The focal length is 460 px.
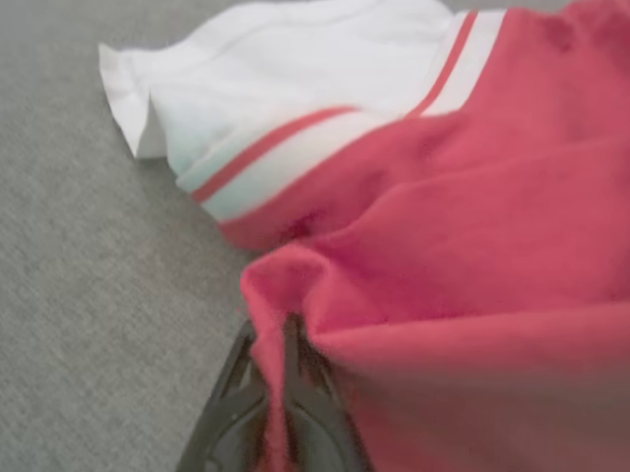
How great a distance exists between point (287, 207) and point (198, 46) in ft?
0.34

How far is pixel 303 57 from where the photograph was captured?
180 mm

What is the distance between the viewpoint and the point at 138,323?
0.386 ft

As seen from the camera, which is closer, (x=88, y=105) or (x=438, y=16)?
(x=88, y=105)

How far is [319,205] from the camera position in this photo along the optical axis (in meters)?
0.12

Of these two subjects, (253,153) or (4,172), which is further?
(4,172)

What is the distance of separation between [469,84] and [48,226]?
0.14 meters

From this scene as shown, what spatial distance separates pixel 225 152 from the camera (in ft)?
0.37

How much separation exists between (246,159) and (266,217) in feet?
0.05

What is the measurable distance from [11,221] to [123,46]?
94mm

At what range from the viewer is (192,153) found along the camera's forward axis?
0.12 metres

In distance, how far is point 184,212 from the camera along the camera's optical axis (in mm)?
139

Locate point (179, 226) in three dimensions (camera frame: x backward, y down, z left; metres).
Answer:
(-0.136, -0.003, 0.041)

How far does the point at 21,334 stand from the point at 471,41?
17.9 centimetres

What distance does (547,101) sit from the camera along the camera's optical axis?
160 mm

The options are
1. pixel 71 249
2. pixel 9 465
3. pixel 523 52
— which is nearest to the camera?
pixel 9 465

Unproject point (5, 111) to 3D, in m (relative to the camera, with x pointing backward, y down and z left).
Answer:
(-0.170, -0.048, 0.118)

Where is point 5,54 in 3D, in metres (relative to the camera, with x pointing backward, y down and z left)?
(-0.194, -0.079, 0.134)

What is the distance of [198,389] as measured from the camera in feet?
0.35

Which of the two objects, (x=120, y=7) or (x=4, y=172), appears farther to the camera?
(x=120, y=7)

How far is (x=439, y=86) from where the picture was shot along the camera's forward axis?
0.17 metres

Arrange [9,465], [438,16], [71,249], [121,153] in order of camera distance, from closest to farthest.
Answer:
1. [9,465]
2. [71,249]
3. [121,153]
4. [438,16]

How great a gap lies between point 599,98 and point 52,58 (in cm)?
20.8
